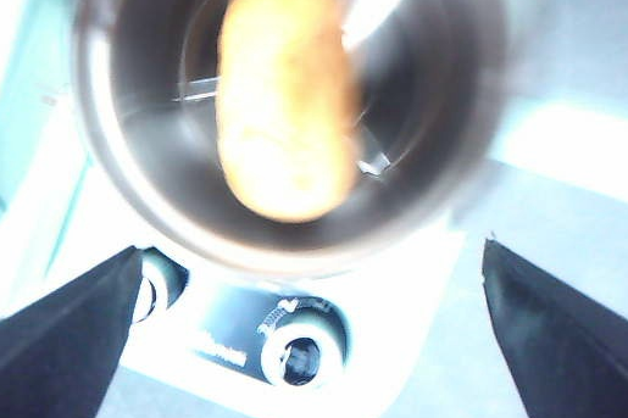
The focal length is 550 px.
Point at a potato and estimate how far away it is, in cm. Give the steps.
Location: (284, 102)
Opposite edges: (216, 91), (354, 88)
Size in pixels = √((354 − 216)² + (91 − 88)²) = 138 px
Physical size ≈ 5.1 cm
Distance = focal length × physical size / size in pixels = 550 × 5.1 / 138 = 20.3 cm
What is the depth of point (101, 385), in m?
0.104
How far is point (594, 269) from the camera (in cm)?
30.6
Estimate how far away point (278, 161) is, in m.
0.189
